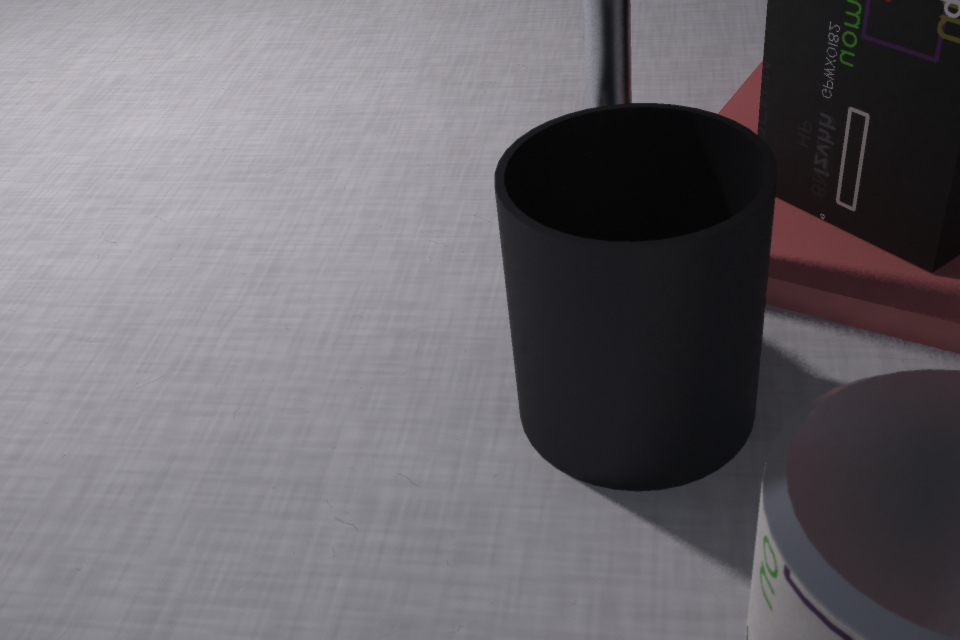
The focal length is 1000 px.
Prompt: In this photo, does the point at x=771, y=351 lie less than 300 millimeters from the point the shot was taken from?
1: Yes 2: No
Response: 2

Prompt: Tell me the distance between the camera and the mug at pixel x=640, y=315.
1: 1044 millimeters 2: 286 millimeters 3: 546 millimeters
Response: 2

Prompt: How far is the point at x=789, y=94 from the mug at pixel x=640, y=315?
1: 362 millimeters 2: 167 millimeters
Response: 2

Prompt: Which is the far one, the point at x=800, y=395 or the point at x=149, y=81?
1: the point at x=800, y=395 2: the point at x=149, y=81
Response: 2

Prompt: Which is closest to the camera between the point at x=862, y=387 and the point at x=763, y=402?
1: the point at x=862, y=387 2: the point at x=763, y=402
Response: 1

